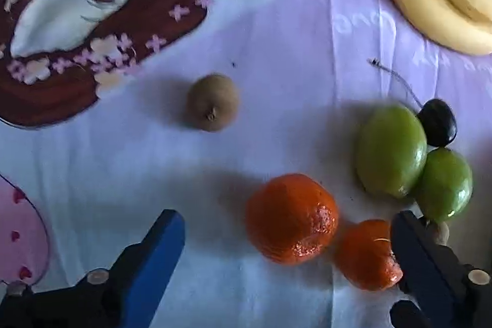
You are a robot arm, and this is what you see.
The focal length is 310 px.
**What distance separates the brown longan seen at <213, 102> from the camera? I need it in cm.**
13.4 centimetres.

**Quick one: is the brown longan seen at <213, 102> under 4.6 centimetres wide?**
Yes.

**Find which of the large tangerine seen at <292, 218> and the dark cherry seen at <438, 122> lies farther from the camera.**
The dark cherry.

